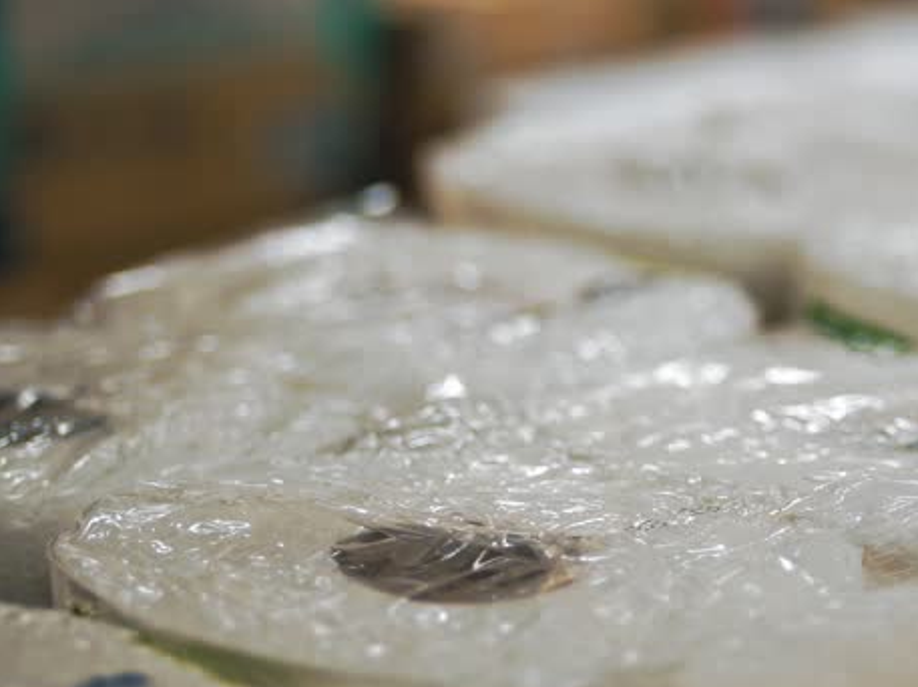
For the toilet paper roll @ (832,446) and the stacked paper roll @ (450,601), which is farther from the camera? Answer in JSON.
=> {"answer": "toilet paper roll"}
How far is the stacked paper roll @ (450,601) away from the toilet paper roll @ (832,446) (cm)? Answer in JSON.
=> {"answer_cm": 7.4}
